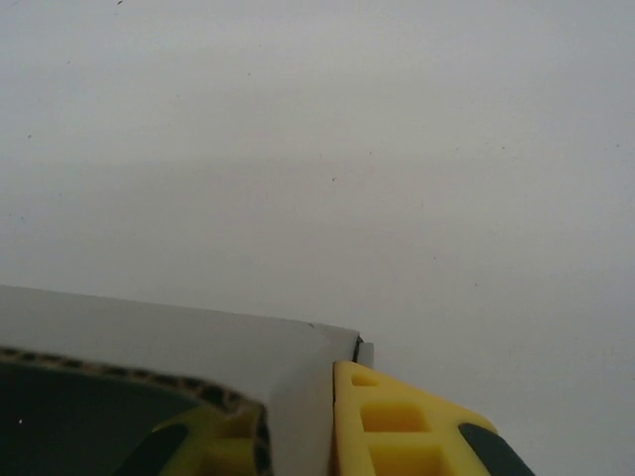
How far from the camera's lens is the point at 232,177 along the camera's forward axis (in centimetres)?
23.3

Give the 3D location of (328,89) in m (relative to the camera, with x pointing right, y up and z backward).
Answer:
(0.006, 0.097, -0.253)

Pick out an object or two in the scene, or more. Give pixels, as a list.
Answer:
- grey wall (198, 342)

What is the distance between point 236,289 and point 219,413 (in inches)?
5.30

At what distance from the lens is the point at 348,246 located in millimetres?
204

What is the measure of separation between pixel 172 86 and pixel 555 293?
0.27 m

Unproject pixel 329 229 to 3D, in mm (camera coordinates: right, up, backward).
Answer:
(6, 4, -209)

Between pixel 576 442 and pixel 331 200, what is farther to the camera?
pixel 331 200

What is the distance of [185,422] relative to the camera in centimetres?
6.5

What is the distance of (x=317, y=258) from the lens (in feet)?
0.67

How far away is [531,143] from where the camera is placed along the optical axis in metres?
0.21

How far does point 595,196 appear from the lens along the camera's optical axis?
7.72 inches

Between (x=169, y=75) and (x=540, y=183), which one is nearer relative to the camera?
(x=540, y=183)

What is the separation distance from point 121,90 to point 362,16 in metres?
0.18

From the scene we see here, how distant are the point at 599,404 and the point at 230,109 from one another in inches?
9.97

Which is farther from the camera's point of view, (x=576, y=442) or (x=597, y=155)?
(x=597, y=155)

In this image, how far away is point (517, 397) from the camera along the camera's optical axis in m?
0.16

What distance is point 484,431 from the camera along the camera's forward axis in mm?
62
